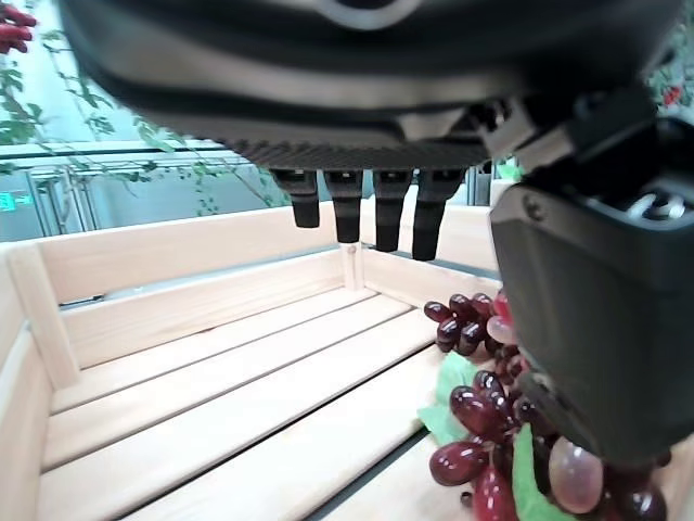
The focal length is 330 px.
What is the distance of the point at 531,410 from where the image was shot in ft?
0.60

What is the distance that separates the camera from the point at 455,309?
0.32 metres

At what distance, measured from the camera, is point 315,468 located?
212 millimetres

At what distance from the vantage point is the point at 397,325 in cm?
38.7

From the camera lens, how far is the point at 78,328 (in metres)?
0.32

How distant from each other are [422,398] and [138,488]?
202 mm

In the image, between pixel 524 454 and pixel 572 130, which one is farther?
pixel 524 454

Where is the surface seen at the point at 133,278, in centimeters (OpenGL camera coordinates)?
(-23.1, -0.6, -33.1)

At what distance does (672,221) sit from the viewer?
0.05 m

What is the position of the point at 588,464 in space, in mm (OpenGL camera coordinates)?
(110, -93, -160)

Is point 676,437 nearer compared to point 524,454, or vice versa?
point 676,437

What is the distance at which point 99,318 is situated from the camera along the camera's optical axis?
0.33 m

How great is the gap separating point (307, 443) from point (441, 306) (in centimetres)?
17.7

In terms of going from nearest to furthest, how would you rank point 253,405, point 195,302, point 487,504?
point 487,504, point 253,405, point 195,302

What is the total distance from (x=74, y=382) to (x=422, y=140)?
392 mm

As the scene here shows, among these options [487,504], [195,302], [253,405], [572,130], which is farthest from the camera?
[195,302]

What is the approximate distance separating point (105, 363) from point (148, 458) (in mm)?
169

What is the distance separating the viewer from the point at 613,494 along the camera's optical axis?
6.35 inches

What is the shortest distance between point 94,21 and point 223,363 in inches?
12.76

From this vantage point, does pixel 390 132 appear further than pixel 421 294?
No

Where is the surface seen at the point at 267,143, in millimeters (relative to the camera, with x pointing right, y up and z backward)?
(-18, 25, -63)

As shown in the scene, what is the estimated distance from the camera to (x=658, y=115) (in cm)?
5.2
